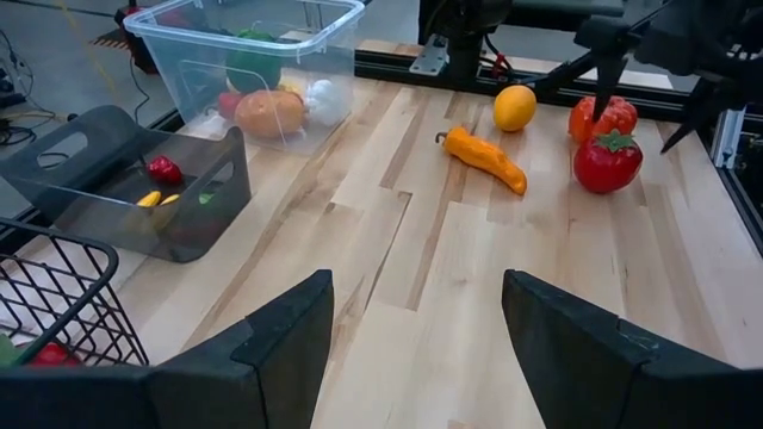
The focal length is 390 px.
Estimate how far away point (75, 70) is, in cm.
271.7
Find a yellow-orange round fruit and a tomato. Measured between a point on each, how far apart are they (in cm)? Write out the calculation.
Yellow-orange round fruit: pixel (513, 112), depth ≈ 52.7 cm
Tomato: pixel (608, 156), depth ≈ 42.1 cm
Gap in the image plane ≈ 10.4 cm
Depth gap = 52.7 − 42.1 = 10.6 cm
Distance = √(gap in the image plane² + depth gap²) = √(10.4² + 10.6²) = 14.8 cm
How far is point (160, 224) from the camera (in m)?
0.33
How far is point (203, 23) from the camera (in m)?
0.55
